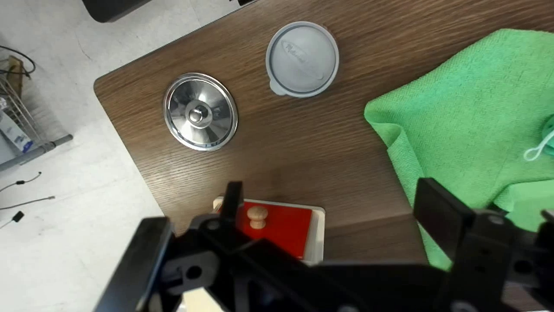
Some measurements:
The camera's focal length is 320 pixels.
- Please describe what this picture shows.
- A view past dark gripper parts shows a brown wooden table holding a shiny metal lid, a round container with a greyish lid, a green cloth and a red object with a wooden knob, with a pale floor to the left.
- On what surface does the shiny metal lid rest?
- On the wooden table
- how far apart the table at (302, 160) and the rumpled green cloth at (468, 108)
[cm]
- 18.6 cm.
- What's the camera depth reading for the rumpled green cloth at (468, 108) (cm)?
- 32.3 cm.
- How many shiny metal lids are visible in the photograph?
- There is one shiny metal lid.
